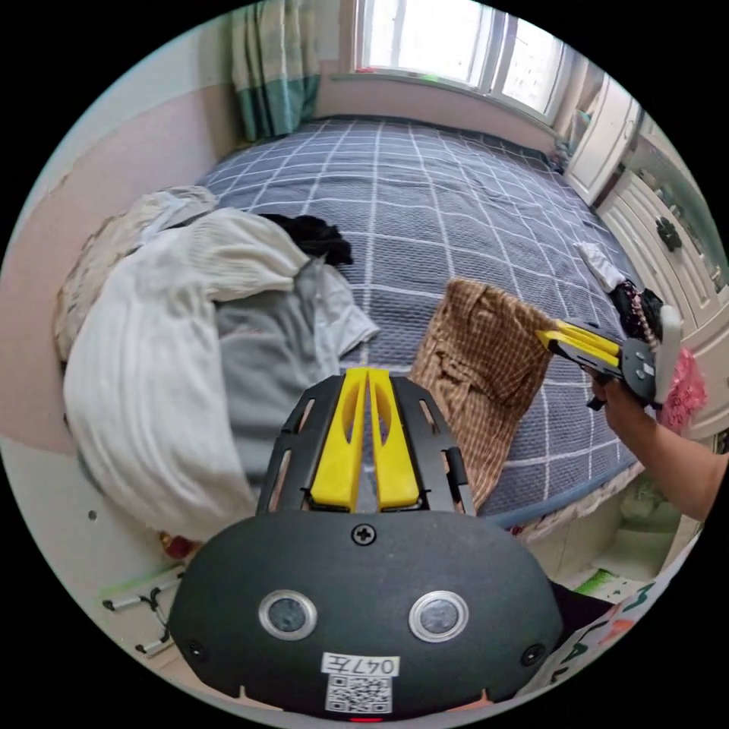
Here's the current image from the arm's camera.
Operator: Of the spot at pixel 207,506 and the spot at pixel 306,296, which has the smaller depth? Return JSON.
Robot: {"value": "spot at pixel 207,506"}
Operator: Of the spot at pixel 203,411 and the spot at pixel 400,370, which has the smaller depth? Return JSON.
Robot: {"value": "spot at pixel 203,411"}
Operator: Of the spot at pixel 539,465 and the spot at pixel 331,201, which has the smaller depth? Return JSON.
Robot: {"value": "spot at pixel 539,465"}
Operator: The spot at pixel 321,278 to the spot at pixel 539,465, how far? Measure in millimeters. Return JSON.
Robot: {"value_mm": 535}
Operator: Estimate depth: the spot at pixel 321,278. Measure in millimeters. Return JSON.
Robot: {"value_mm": 344}
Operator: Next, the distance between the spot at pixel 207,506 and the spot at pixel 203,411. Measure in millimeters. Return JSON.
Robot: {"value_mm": 118}
